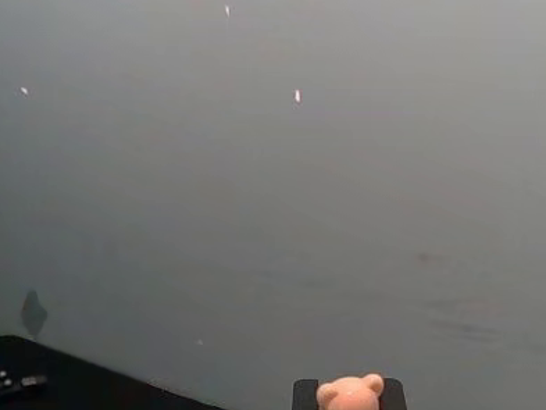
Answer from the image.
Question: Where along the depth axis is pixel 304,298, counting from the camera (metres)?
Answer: about 0.553 m

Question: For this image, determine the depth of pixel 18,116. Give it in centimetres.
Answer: about 78.1 cm

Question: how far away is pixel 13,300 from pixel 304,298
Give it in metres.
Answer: about 0.543 m

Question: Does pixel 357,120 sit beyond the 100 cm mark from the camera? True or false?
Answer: false

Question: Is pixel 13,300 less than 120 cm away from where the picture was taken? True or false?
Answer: true

